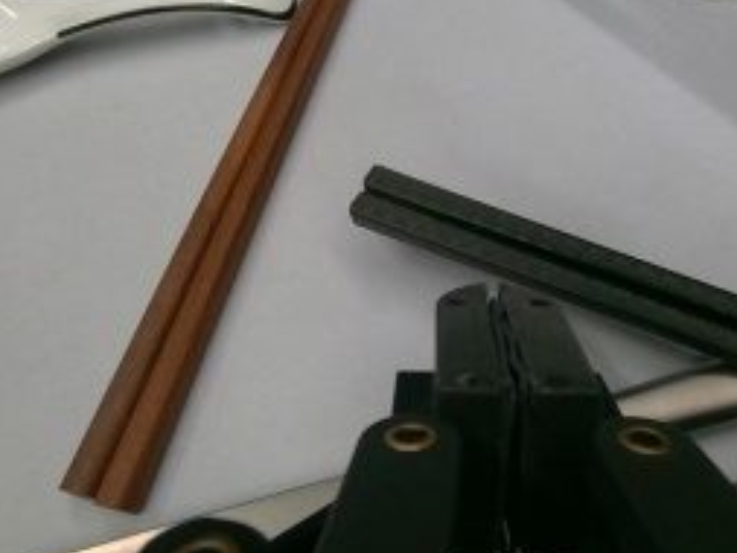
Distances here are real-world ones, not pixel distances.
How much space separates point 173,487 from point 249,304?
0.042m

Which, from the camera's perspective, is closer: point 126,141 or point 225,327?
point 225,327

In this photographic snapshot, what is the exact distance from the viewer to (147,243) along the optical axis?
16.2 centimetres

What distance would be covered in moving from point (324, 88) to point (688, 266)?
4.20 inches

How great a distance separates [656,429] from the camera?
0.069 meters

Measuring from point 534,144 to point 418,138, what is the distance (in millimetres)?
30

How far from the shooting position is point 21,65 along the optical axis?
21.0 centimetres

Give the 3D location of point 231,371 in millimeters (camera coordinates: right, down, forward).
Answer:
(-29, 21, 139)

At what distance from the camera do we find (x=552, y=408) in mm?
71

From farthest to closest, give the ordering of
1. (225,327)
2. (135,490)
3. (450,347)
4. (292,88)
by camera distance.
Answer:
(292,88) > (225,327) > (135,490) > (450,347)

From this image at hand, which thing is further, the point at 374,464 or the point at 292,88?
the point at 292,88

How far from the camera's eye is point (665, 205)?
0.139m

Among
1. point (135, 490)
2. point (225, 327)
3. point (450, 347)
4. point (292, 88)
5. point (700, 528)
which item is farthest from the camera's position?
point (292, 88)

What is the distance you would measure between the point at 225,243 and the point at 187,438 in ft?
0.146

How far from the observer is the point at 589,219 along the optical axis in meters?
0.141

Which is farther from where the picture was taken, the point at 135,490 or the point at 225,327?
the point at 225,327

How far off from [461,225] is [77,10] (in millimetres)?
141

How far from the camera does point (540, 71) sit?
167 millimetres

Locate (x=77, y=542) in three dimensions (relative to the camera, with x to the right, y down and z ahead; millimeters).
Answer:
(-56, 52, 127)

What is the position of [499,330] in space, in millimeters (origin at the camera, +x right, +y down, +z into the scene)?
(19, 8, 90)

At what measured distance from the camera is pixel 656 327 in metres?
0.117

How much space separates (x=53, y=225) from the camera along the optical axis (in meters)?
0.171

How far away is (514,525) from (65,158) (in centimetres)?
16.1
